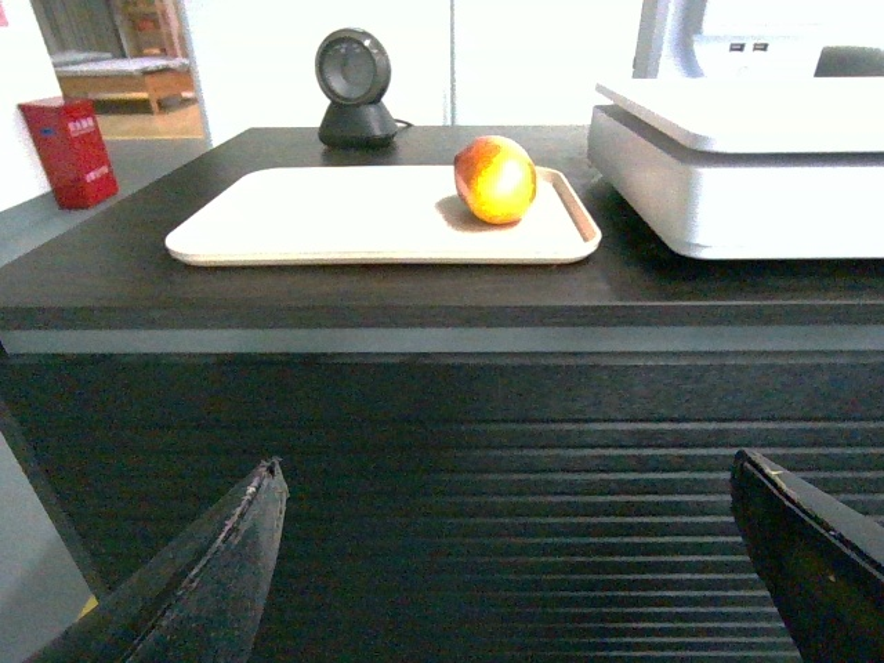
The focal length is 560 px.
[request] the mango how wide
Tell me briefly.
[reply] About 6.0 centimeters.
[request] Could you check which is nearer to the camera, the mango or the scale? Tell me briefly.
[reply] The scale, by the look of it.
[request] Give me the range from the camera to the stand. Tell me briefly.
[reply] Depth: 67.5 centimeters.
